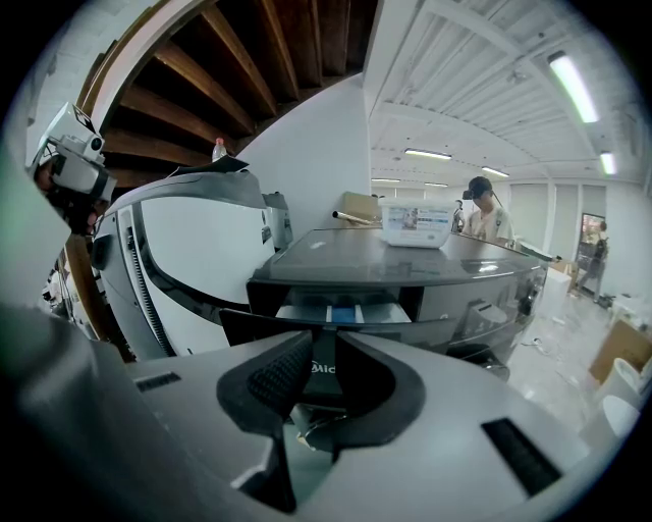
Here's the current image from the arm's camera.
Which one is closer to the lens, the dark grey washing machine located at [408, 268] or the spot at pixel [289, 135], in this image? the dark grey washing machine located at [408, 268]
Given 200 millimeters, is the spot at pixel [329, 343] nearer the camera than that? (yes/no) yes
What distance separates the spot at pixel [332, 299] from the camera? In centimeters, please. 17.0 centimeters
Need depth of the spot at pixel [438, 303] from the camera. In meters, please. 0.151 meters
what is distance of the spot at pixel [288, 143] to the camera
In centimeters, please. 128.4 centimeters
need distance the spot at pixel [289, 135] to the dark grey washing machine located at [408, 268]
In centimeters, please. 169.5 centimeters
